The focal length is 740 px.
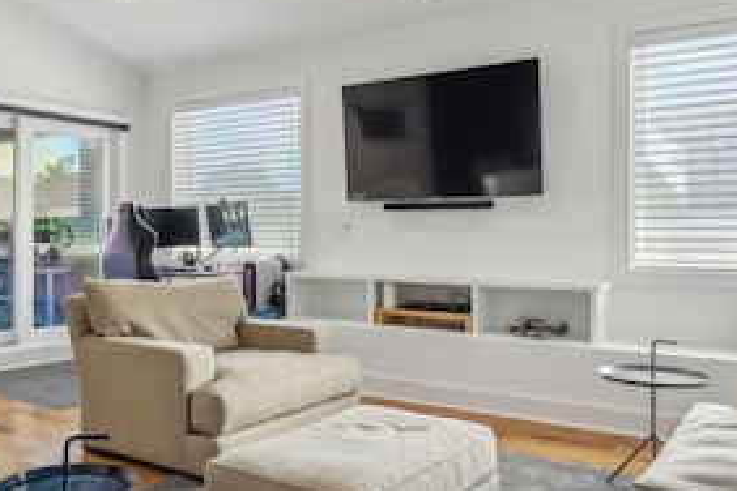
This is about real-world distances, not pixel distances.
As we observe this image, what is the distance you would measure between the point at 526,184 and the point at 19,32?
3782mm

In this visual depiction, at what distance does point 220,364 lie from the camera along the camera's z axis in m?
3.22

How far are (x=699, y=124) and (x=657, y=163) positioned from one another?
28 cm

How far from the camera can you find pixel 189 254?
556 cm

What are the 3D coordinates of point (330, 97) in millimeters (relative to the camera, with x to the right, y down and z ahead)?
(-272, -1027, 5155)

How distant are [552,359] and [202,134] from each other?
11.1ft

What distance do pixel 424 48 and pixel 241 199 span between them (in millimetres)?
1826

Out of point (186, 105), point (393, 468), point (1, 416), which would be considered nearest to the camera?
point (393, 468)

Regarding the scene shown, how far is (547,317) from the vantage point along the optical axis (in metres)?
4.38

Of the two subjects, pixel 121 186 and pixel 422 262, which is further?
pixel 121 186

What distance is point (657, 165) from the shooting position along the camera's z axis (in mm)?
4011

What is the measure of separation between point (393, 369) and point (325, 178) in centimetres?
147

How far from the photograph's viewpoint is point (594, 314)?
4.02m

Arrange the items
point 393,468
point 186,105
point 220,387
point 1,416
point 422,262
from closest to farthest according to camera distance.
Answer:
point 393,468 < point 220,387 < point 1,416 < point 422,262 < point 186,105

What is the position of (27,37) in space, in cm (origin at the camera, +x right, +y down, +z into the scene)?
(-251, -152, 535)

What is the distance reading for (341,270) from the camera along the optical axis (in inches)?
202

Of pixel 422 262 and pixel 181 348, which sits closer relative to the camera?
pixel 181 348

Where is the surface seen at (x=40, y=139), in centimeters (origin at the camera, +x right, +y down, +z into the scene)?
(-251, -81, 558)

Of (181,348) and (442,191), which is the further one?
(442,191)

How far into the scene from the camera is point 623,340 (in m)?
4.10

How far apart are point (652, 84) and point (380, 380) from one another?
228cm

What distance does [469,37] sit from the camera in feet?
15.0

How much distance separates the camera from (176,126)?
6.08 m
